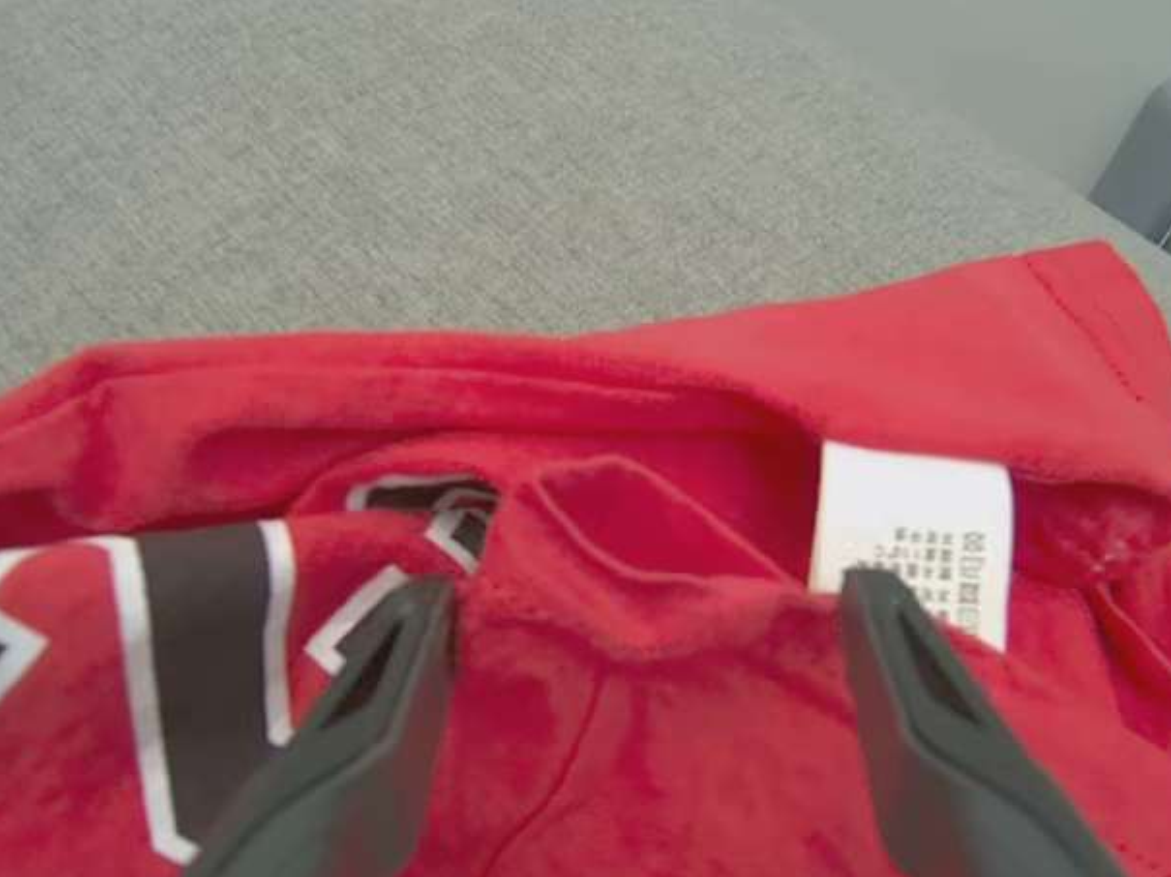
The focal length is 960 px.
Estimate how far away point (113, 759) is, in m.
0.106
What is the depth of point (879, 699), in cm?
9.1
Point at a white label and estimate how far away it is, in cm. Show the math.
Location: (916, 535)
Edge pixels: (815, 531), (1011, 558)
Apparent size = sqrt((1011 - 815)**2 + (558 - 531)**2) = 198 px
True size ~ 2.6 cm
Depth = focal length * true size / apparent size = 960 * 2.6 / 198 = 12.6 cm
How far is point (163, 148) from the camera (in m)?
0.211
